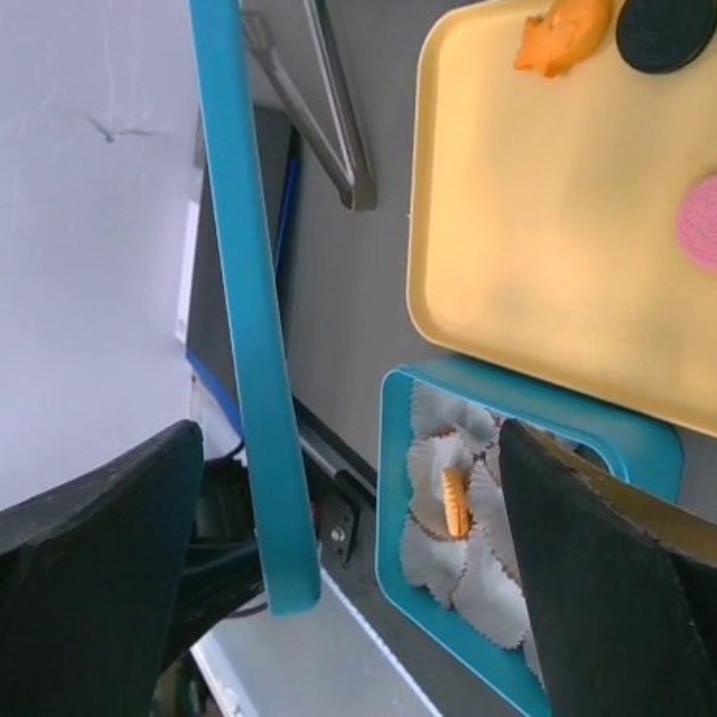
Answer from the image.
Q: Hand placement for shoving the black cookie seen at 664,17 away from the gripper: right or left side of it, from the camera's view?
A: Left
Q: To centre the black cookie seen at 664,17, which direction would be productive to pan, right or left?
A: Right
